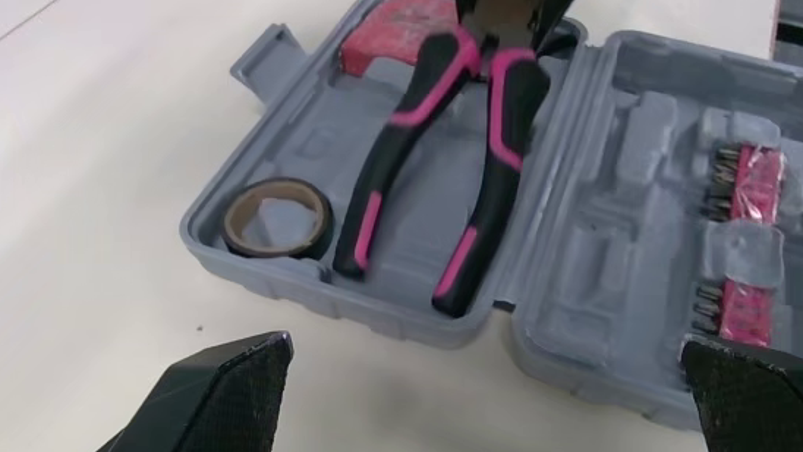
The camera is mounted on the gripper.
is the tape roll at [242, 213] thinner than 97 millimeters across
Yep.
